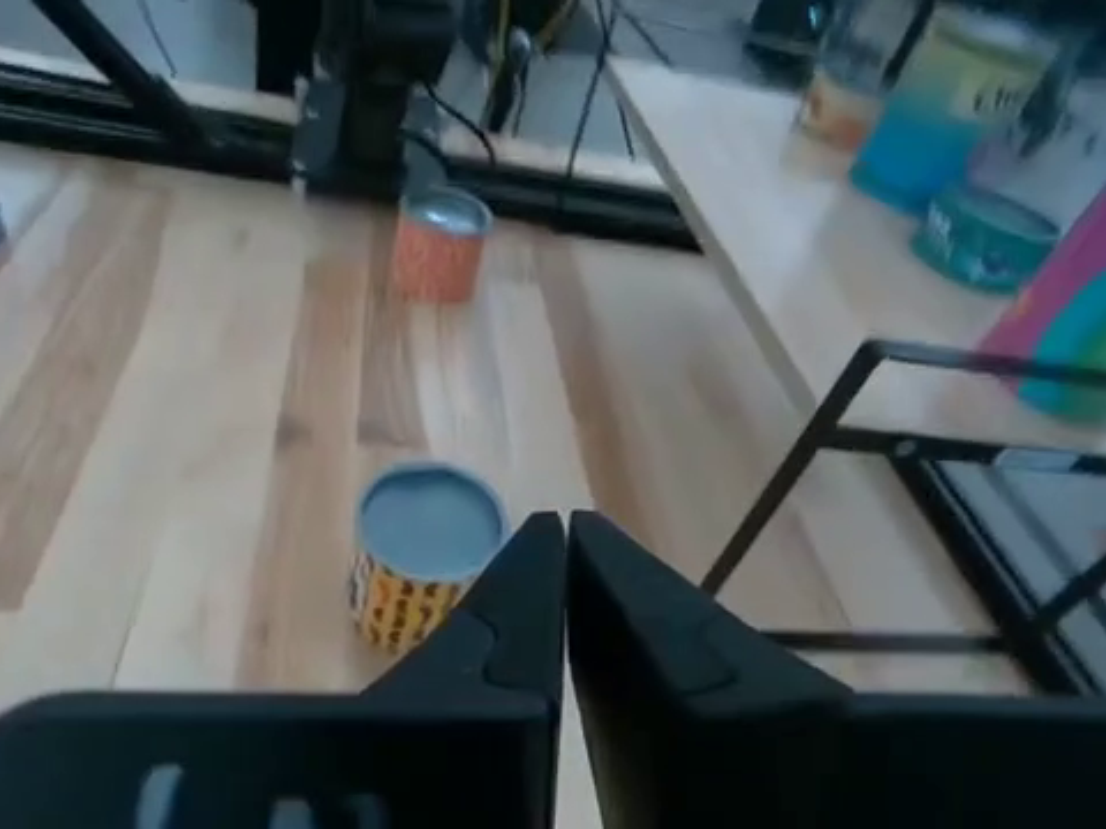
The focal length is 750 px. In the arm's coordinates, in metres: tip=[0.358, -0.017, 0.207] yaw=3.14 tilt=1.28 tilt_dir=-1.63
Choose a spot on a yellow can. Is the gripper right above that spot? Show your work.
Yellow can: pixel (427, 549)
Going straight down, the gripper lands: below the picture
Gap right in the picture ~ -0.009 m
Gap up in the picture ~ 0.136 m
Picture right, in the arm's axes = (cos(yaw), sin(yaw)) = (cos(3.14), sin(3.14)) = (-1.000, 0.002)
Picture up, in the arm's axes = (-sin(yaw), cos(yaw)) = (-0.002, -1.000)
Move = gap right * picture right + gap up * picture up = -0.009 * (-1.000, 0.002) + 0.136 * (-0.002, -1.000) = (0.009, -0.136) m
Goal = tip + move = (0.358, -0.017) + (0.009, -0.136) = (0.367, -0.153) m
Distance to move = sqrt(0.009**2 + (-0.136)**2) = 0.136 m
Lined up (within 0.02 m)? 0.136 >= 0.02, so no
